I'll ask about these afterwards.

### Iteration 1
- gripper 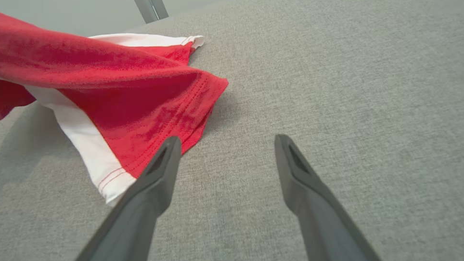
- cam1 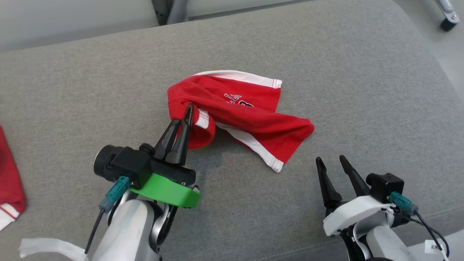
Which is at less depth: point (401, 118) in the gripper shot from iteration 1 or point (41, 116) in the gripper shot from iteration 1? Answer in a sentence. Out of point (401, 118) in the gripper shot from iteration 1 and point (41, 116) in the gripper shot from iteration 1, closest to the camera is point (401, 118) in the gripper shot from iteration 1.
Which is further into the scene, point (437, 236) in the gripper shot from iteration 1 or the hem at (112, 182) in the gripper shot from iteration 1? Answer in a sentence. Seen from the camera, of point (437, 236) in the gripper shot from iteration 1 and the hem at (112, 182) in the gripper shot from iteration 1 the further one is the hem at (112, 182) in the gripper shot from iteration 1.

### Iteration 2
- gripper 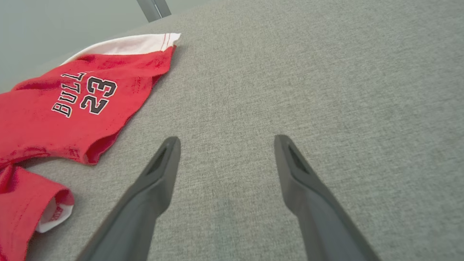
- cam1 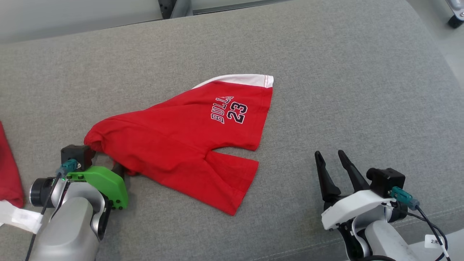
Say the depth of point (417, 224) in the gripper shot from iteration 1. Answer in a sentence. Looking through the camera, point (417, 224) in the gripper shot from iteration 1 is about 0.117 m away.
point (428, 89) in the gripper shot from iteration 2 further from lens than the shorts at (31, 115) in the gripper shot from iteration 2 no

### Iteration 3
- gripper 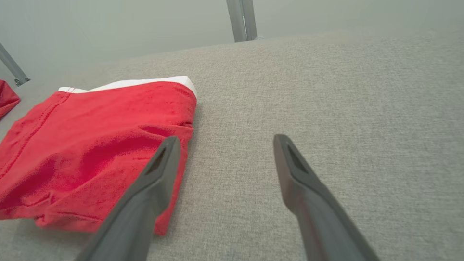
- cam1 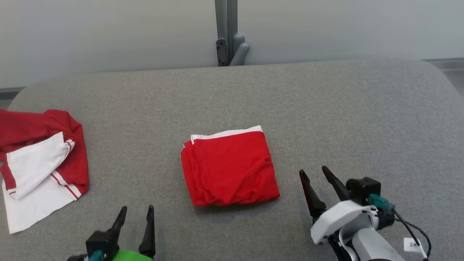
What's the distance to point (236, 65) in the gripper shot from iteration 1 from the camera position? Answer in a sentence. From where the picture was taken, point (236, 65) in the gripper shot from iteration 1 is about 0.218 m away.
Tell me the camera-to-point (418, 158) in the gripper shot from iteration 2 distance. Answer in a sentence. Relative to the camera, point (418, 158) in the gripper shot from iteration 2 sits at a depth of 0.124 m.
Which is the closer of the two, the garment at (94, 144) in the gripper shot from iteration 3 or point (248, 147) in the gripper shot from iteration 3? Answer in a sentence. Out of the garment at (94, 144) in the gripper shot from iteration 3 and point (248, 147) in the gripper shot from iteration 3, closest to the camera is the garment at (94, 144) in the gripper shot from iteration 3.
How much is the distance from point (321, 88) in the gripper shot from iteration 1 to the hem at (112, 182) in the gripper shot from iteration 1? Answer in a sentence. Going straight from point (321, 88) in the gripper shot from iteration 1 to the hem at (112, 182) in the gripper shot from iteration 1 covers 0.161 m.
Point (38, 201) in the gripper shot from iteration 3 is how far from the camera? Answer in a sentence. The camera sees point (38, 201) in the gripper shot from iteration 3 at a depth of 0.146 m.
